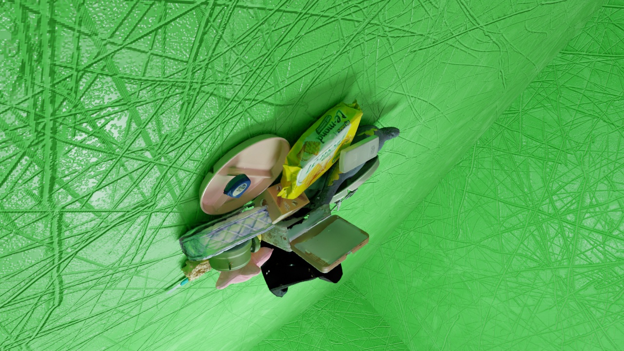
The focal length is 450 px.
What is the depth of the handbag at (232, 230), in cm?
102.4
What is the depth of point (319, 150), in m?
0.990
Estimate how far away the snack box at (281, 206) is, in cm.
111.4
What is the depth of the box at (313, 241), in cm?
118.7
